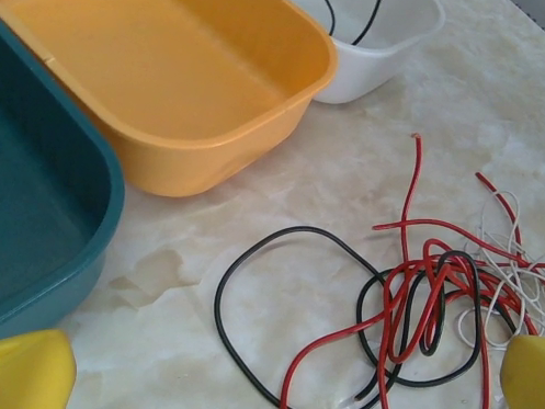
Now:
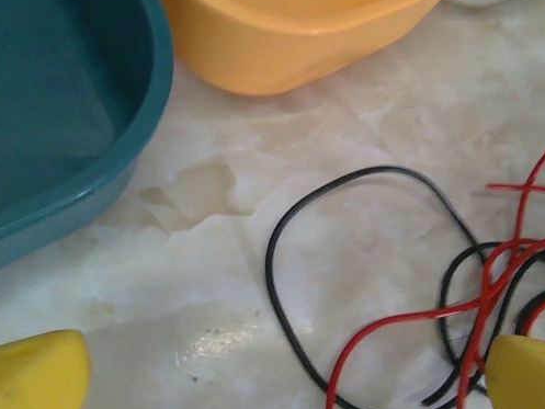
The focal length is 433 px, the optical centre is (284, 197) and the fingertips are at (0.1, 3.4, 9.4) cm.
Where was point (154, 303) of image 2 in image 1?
[131, 364]
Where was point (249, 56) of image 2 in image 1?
[176, 169]
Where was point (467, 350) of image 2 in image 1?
[381, 352]
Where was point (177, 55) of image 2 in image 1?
[125, 178]
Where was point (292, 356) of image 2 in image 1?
[249, 385]
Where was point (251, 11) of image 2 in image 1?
[172, 141]
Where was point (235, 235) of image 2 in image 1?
[188, 300]
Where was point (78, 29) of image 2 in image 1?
[46, 172]
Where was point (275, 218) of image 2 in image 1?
[217, 281]
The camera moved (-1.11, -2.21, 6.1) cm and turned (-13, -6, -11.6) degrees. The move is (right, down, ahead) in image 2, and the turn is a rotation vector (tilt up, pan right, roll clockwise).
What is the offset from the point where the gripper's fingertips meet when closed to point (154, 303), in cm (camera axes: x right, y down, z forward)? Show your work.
Match in image 1: (131, 364)
Lens distortion: small
Corrected for the turn = (131, 364) rotated by (13, 6, 11.6) degrees = (168, 229)
Shift in y = 229 - 303 = -74 px
Pixels from centre = 229 - 197 = 32 px
Depth = (focal length * move down - pixels from centre * move ahead) / shift = (433 * (-2.21) - 32 * 6.1) / (-74) = (-956.93 - 195.2) / (-74) = -1152.13 / (-74) = 15.6 cm
Right of the camera = (x - centre x) * depth / focal length = (154 - 284) * 15.6 / 433 = -4.7 cm
Down from the camera = (y - centre y) * depth / focal length = (303 - 197) * 15.6 / 433 = 3.8 cm
From the fingertips = (right, down, depth) - fingertips = (-4.7, 3.8, 15.6) - (0.1, 3.4, 9.4) = (-4.8, 0.4, 6.2) cm
Between the fingers? no
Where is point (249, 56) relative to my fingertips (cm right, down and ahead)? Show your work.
Match in image 1: (176, 169)
Lens distortion: small
Corrected for the turn = (176, 169) rotated by (13, 6, 11.6) degrees = (237, 52)
Shift in x = 237 - 249 = -12 px
Pixels from centre = 237 - 284 = -47 px
Depth = (focal length * move right - pixels from centre * move ahead) / shift = (433 * (-1.11) - (-47) * 6.1) / (-12) = (-480.63 - (-286.7)) / (-12) = -193.93 / (-12) = 16.2 cm
Right of the camera = (x - centre x) * depth / focal length = (249 - 284) * 16.2 / 433 = -1.3 cm
Down from the camera = (y - centre y) * depth / focal length = (56 - 197) * 16.2 / 433 = -5.3 cm
From the fingertips = (right, down, depth) - fingertips = (-1.3, -5.3, 16.2) - (0.1, 3.4, 9.4) = (-1.4, -8.7, 6.8) cm
Between the fingers? no
